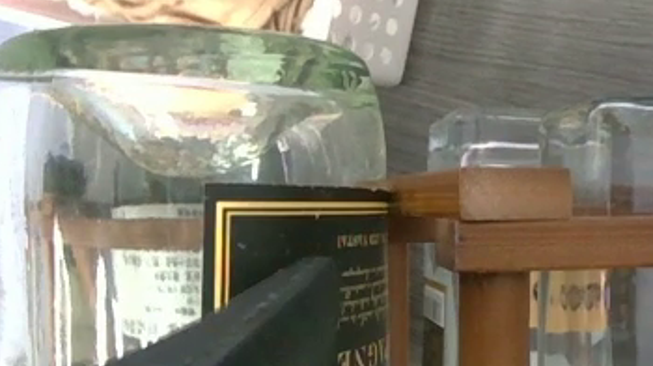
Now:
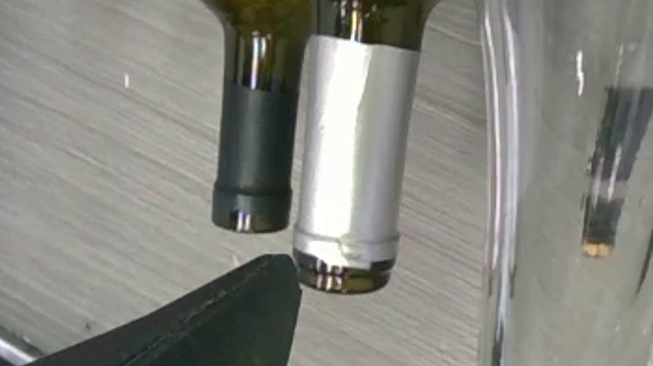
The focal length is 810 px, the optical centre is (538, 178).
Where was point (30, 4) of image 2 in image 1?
out of view
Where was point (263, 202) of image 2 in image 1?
out of view
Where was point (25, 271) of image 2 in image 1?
out of view
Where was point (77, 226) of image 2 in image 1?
out of view
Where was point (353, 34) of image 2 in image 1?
out of view
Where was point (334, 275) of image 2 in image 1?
out of view
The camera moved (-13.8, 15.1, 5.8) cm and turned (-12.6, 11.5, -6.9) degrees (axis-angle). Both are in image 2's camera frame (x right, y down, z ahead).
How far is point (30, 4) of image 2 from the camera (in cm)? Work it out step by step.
Same point in image 1: out of view, so can't triangulate
Depth by eye ≈ 42.7 cm
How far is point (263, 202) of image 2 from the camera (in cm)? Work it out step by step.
Same point in image 1: out of view, so can't triangulate
Depth by eye ≈ 30.4 cm
